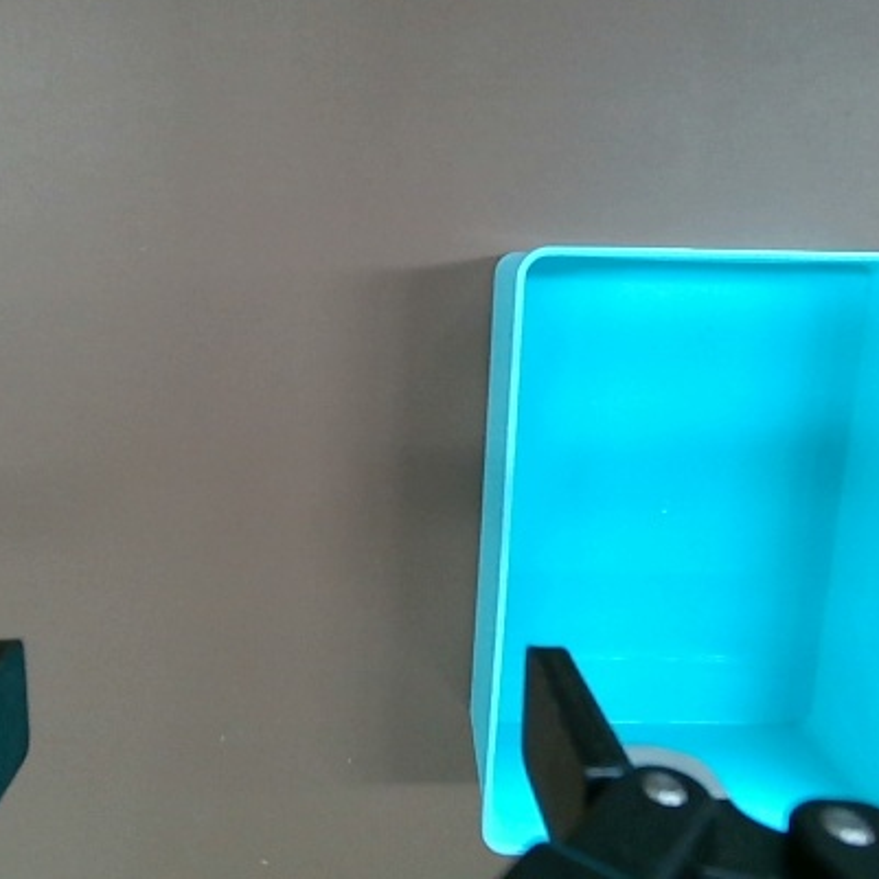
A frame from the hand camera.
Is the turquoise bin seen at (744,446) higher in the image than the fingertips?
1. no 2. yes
2.
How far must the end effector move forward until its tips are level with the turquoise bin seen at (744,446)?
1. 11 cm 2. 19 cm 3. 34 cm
3.
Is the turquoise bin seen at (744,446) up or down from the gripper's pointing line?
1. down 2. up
1.
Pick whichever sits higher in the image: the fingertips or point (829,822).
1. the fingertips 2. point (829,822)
1.
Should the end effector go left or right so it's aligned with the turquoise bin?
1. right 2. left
1.
